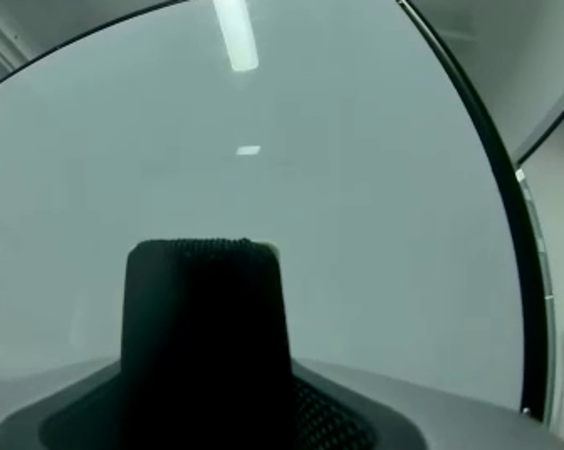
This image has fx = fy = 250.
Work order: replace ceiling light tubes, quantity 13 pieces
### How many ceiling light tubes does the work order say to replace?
The work order says to replace 13 ceiling light tubes.

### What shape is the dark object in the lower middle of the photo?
It is a rounded block shape that gets slightly narrower towards the top.

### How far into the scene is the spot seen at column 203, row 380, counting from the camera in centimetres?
6.7

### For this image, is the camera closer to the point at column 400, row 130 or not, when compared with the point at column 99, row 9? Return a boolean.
true

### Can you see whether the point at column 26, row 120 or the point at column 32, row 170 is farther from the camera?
point at column 26, row 120

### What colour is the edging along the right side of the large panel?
Black

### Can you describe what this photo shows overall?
A wide-angle camera looks at a large, smooth, pale surface with bright reflections of lights on it. A dark object rises from the bottom of the view, in front of the surface. Parts of a plain room can be seen at the upper corners and along the right side.

